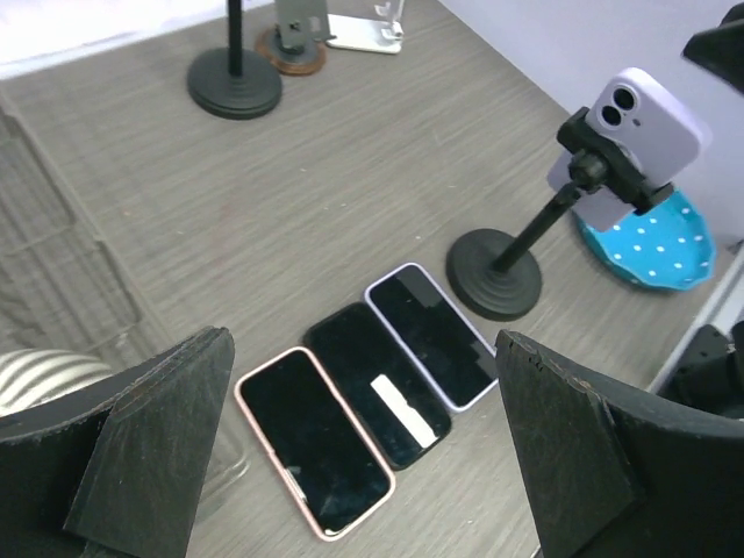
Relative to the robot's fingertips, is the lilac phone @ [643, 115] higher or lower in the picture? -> higher
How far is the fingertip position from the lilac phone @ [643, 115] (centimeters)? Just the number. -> 25.9
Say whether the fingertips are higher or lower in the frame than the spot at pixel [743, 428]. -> higher
